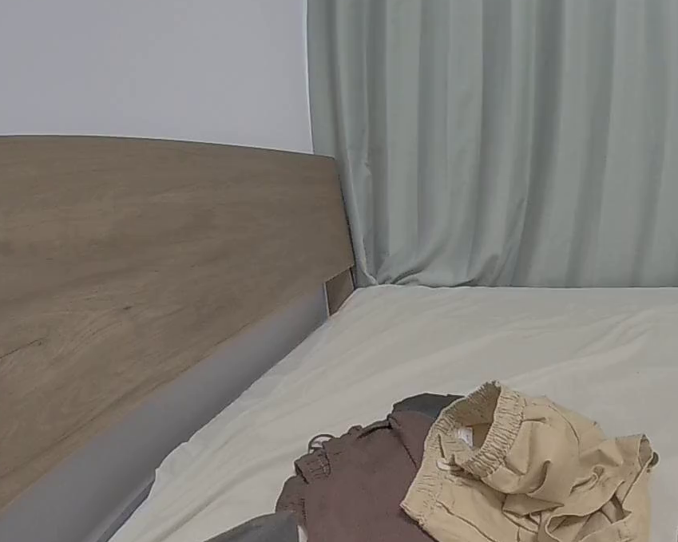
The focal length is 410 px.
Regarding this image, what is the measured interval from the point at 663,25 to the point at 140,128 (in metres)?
1.535

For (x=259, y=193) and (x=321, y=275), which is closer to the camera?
(x=259, y=193)

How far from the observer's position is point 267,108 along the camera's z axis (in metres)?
1.221

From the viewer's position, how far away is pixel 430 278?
1478 millimetres

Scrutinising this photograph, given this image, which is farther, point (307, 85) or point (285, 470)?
point (307, 85)

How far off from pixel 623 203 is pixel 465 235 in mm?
576

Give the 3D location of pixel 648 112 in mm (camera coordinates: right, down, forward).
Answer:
(993, -574, 1091)

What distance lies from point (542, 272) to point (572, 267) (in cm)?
11.5

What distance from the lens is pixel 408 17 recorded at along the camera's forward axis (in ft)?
4.303

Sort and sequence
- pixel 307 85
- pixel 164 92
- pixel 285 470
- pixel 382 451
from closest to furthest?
pixel 382 451 < pixel 285 470 < pixel 164 92 < pixel 307 85

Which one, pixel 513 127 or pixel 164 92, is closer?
pixel 164 92

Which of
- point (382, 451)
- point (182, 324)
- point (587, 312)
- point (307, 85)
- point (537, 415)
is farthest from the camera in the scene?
point (307, 85)

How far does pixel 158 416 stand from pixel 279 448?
238mm

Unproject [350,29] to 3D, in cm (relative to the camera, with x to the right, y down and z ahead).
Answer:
(-0.2, -83.1, 136.2)

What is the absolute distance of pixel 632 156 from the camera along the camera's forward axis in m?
1.144

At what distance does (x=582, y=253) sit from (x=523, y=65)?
69.2 cm

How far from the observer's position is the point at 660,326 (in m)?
0.826

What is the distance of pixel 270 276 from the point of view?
1037mm

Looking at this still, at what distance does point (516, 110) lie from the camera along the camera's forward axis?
1.246 m

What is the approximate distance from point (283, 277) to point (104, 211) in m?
0.536

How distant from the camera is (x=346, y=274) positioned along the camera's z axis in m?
1.531

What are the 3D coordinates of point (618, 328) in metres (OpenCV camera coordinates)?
(0.683, 0.138, 0.861)

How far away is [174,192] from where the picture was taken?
759 millimetres
